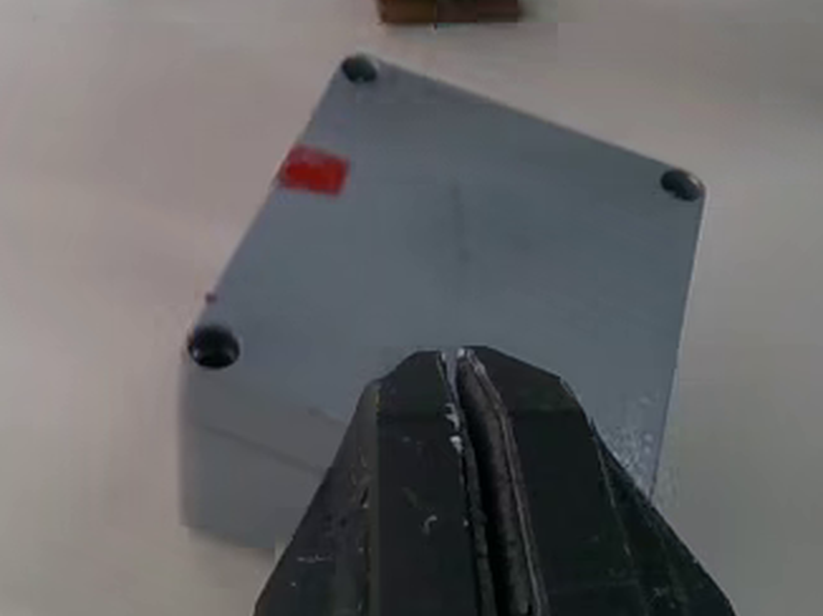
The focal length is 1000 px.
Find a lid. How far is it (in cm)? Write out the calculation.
Pixel: (488, 241)
Endpoints: (215, 284), (674, 370)
Apparent size = √((674 − 215)² + (370 − 284)²) = 467 px
Actual size ≈ 7.0 cm
Distance = focal length × actual size / apparent size = 1000 × 7.0 / 467 = 15.0 cm
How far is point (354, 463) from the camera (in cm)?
7.4
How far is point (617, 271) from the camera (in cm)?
15.8
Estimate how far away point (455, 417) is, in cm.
7.7
